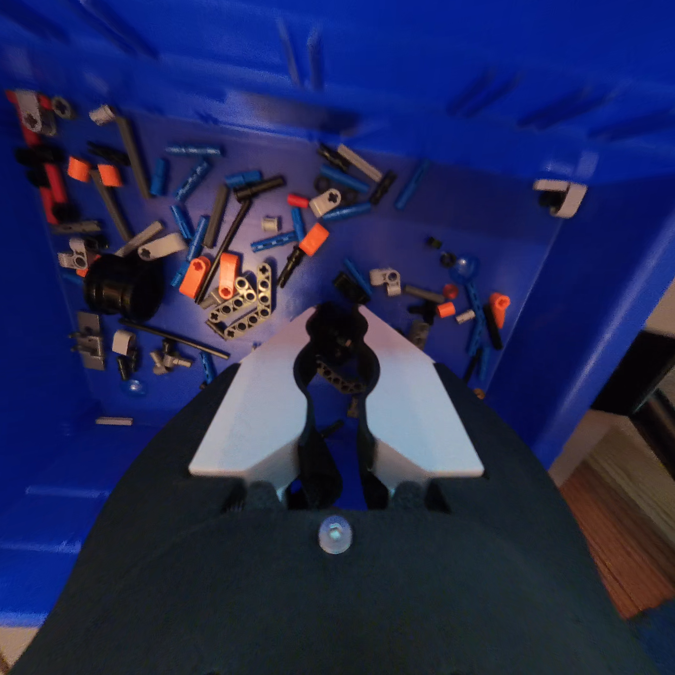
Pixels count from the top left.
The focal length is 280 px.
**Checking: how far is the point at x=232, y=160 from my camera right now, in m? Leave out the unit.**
0.133

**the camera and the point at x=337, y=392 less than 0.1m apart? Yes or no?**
No

